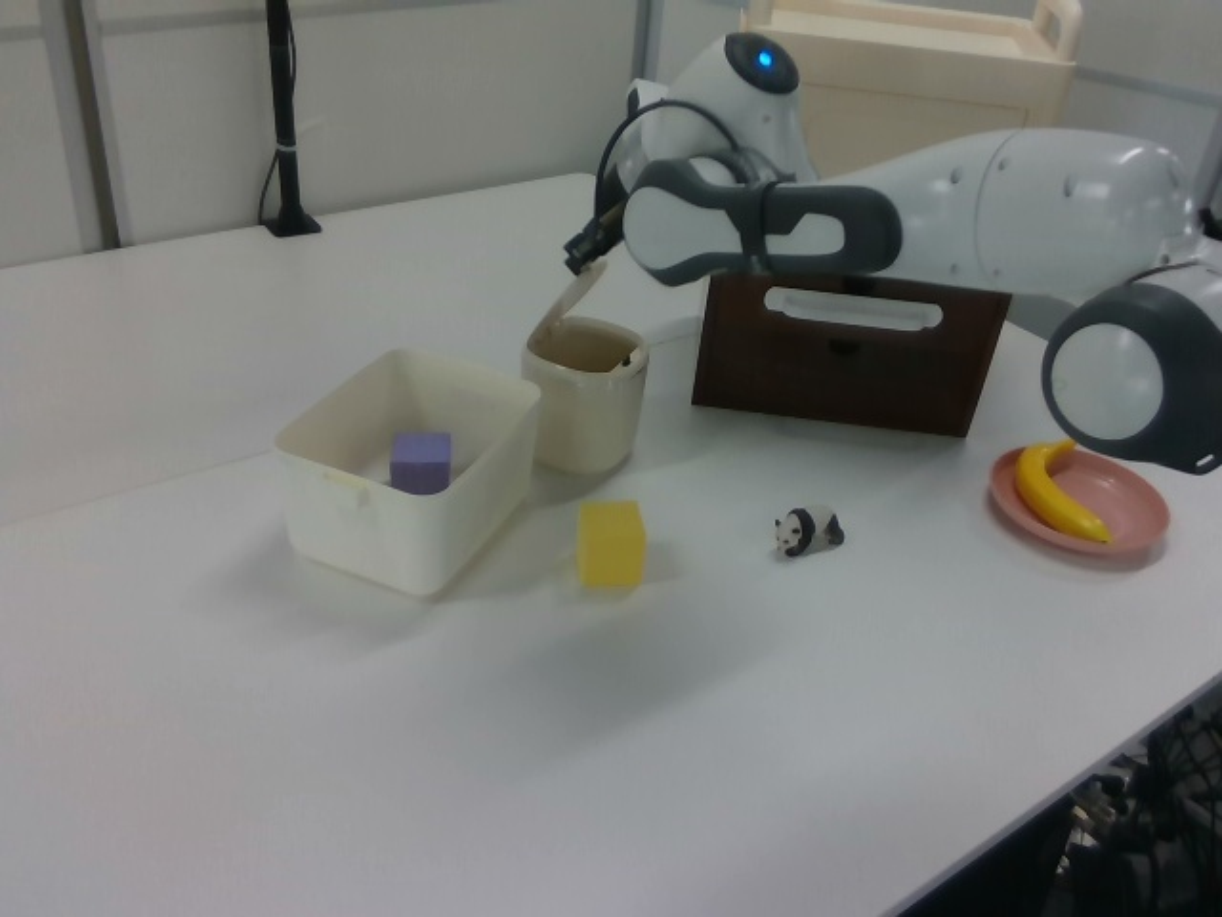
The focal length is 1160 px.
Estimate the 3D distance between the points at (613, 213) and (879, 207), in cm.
36.4
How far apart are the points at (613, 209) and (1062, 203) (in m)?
0.48
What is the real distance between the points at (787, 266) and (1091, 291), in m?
0.21
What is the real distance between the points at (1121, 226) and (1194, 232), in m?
0.06
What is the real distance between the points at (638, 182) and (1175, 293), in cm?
42.1
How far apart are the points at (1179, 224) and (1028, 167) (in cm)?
9.6
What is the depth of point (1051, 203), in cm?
72.0
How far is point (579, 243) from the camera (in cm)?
113.2
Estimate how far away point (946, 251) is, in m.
0.79
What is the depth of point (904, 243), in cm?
79.5
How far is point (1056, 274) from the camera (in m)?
0.74
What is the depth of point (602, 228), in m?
1.12
